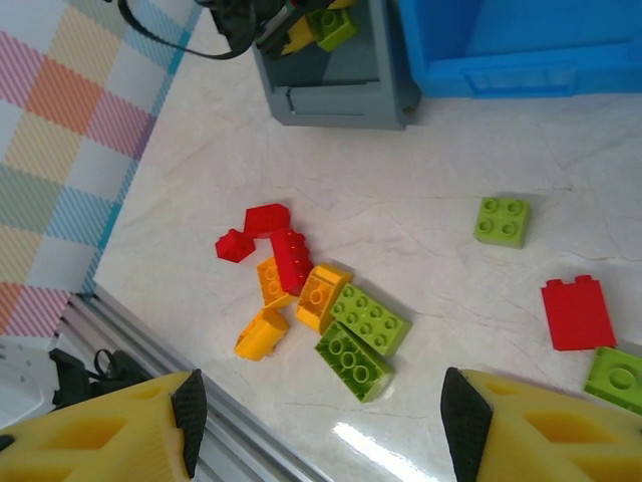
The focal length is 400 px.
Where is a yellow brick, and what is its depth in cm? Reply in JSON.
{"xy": [326, 280], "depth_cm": 35.7}
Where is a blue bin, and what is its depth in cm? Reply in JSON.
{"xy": [471, 47], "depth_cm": 34.8}
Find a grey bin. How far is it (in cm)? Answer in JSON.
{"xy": [357, 85], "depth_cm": 33.9}
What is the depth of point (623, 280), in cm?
24.8
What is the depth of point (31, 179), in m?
0.605
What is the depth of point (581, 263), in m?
0.264
